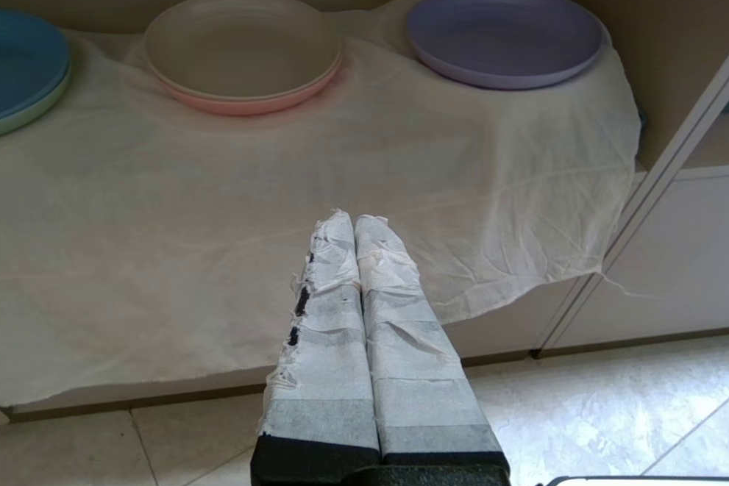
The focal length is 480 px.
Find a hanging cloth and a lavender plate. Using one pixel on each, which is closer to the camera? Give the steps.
Hanging cloth: pixel (210, 231), depth ≈ 41.9 cm
Lavender plate: pixel (505, 37), depth ≈ 51.8 cm
Depths: 41.9 < 51.8
Answer: hanging cloth
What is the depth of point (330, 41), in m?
0.499
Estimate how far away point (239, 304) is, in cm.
43.6
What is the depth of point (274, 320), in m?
0.446
